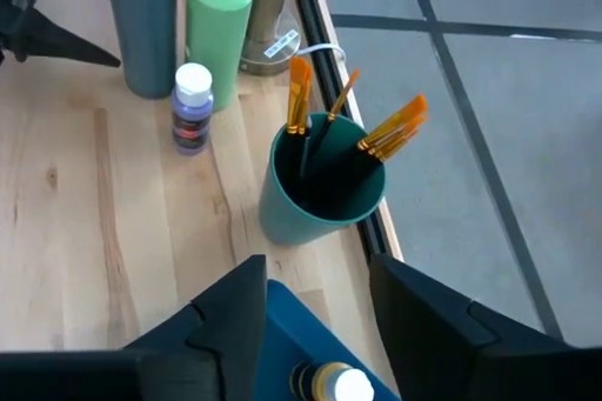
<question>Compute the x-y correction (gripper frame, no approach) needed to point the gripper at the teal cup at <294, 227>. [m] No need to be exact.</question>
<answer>left 0.01 meters, down 0.06 meters</answer>
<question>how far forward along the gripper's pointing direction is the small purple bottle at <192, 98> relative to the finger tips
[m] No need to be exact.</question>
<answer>about 0.21 meters</answer>
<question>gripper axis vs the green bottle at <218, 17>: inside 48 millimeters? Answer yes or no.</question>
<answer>no</answer>
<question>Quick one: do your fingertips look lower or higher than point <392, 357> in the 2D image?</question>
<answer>higher</answer>
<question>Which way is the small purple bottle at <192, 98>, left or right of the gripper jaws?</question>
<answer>left</answer>
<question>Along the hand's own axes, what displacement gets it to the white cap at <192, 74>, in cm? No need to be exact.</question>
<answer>left 9 centimeters, up 5 centimeters, forward 21 centimeters</answer>
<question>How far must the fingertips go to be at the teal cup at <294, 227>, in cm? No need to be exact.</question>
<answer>about 18 centimeters</answer>
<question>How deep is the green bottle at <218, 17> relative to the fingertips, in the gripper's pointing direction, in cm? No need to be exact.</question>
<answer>about 22 centimeters</answer>
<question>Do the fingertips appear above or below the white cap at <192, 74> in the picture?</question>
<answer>below</answer>
